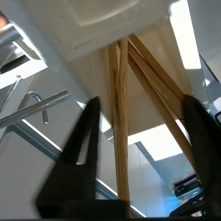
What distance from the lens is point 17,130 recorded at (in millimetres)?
392

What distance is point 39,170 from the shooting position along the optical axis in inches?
15.21

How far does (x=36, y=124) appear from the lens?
434 millimetres

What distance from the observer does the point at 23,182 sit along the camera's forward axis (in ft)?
1.152
